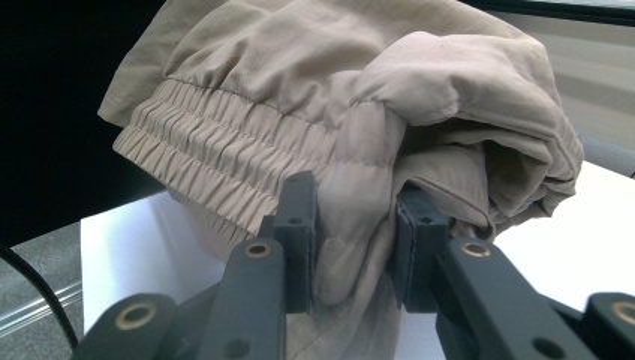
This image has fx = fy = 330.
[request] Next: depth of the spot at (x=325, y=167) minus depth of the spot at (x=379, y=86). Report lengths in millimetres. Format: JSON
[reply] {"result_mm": 32}
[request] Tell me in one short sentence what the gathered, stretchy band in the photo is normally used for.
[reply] It stretches to help a garment fit snugly and stay in place.
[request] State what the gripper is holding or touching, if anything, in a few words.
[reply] a fold of beige fabric
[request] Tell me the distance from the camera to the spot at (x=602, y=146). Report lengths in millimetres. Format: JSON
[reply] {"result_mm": 1201}
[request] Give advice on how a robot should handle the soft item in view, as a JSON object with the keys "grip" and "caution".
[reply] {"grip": "pinch a thick fold firmly between the fingers", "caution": "lift slowly so the loose fabric doesn't slip or snag"}
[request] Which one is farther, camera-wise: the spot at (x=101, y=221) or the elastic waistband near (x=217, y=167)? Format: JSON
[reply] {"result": "spot at (x=101, y=221)"}
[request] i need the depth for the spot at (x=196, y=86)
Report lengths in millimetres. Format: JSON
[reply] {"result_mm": 196}
